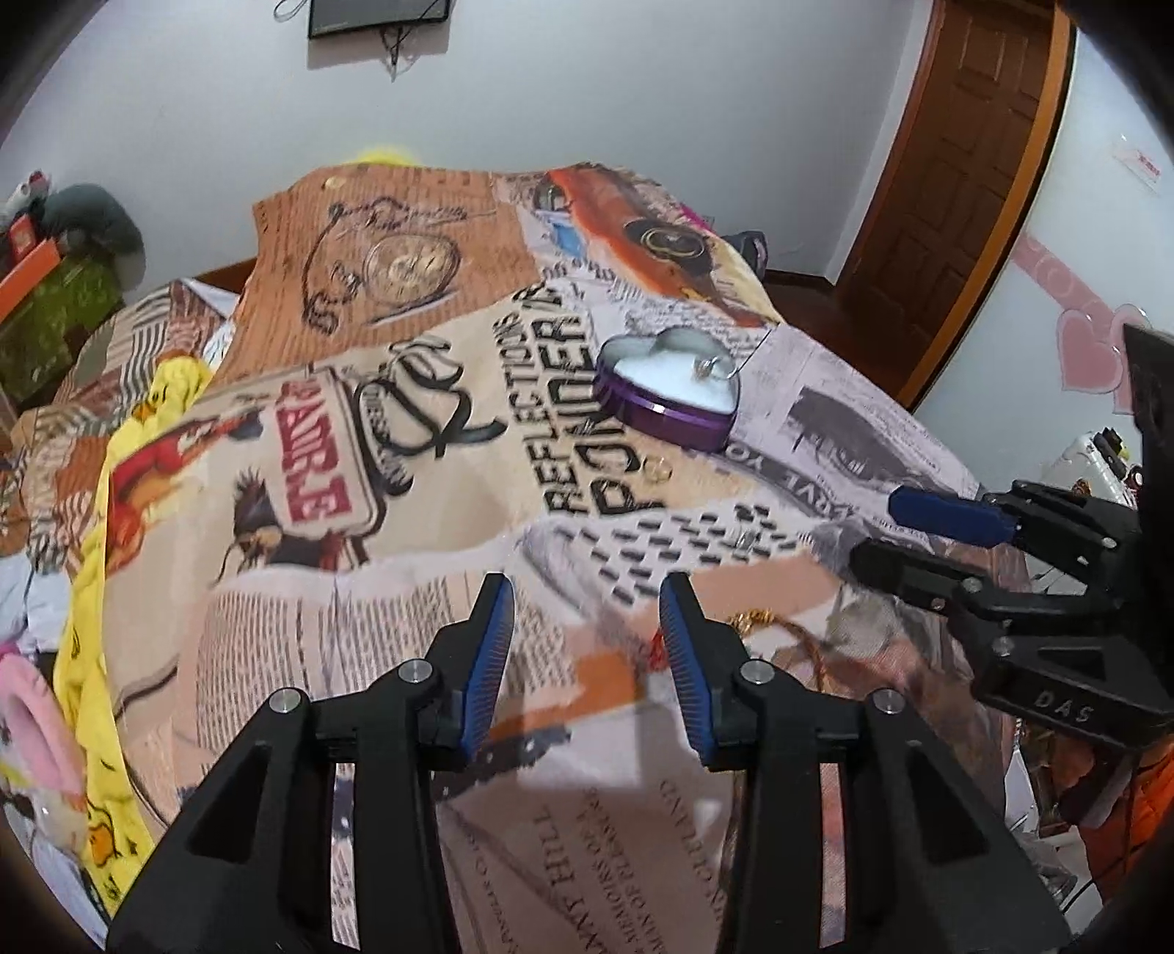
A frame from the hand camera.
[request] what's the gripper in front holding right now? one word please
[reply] nothing
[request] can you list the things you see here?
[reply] there's a printed bedspread, a purple heart-shaped tin, some small jewellery, a yellow cloth, black grippers with blue pads, a wall-mounted screen and a brown door.
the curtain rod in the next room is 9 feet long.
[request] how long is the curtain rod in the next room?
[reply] 9 feet long
[request] How wide is the purple heart-shaped tin at (672, 388) from the gripper's point of view?
[reply] roughly 9.5 centimeters
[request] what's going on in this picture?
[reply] a black gripper with blue pads is open over a bed with a newspaper-style printed cover, with a heart-shaped tin lying on it and another gripper off to the right.
[request] Farther one, the printed bedspread at (412, 514) or the purple heart-shaped tin at (672, 388)?
[reply] the purple heart-shaped tin
